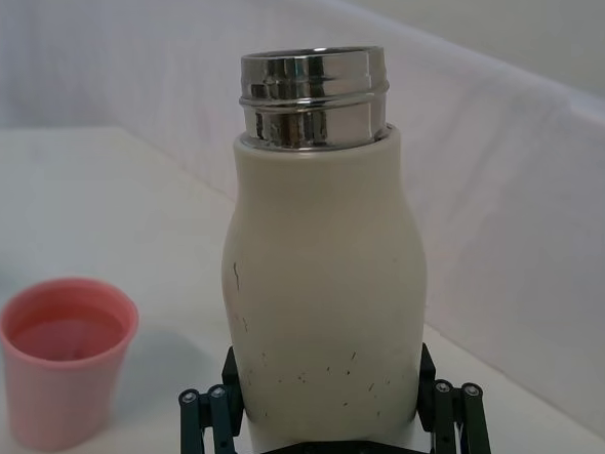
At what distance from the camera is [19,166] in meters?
0.51

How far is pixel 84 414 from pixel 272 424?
6.01 inches

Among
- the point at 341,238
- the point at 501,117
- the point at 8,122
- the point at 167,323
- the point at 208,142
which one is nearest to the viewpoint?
the point at 341,238

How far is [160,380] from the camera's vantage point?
0.30 metres

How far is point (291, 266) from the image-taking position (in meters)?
0.11

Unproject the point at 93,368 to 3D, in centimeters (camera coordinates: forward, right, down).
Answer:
(20.9, -10.8, 7.3)

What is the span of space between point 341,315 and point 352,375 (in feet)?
0.07

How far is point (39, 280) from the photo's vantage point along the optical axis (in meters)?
0.35

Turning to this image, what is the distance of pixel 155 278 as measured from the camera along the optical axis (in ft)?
1.33

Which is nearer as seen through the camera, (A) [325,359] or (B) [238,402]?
(A) [325,359]

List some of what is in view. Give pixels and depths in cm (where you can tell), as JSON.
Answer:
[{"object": "cream-white thermos", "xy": [326, 289], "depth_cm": 10.9}, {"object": "pink cup lid", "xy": [66, 358]}]

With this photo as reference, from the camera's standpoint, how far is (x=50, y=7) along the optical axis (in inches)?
26.72

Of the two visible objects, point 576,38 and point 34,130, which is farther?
point 34,130

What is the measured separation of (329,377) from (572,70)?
0.41 metres

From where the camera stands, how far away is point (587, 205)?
0.37m

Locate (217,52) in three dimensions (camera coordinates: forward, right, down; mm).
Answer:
(544, -114, -235)

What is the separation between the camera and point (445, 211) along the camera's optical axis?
44.7cm

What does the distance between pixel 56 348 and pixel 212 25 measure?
448 mm
